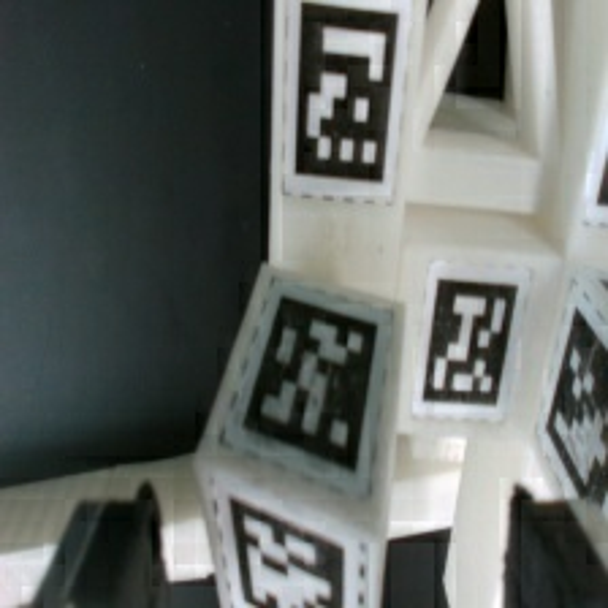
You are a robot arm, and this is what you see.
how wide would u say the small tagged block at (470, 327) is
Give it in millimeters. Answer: I'd put it at 23 millimetres.
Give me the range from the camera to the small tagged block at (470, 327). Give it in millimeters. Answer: Somewhere near 107 millimetres.
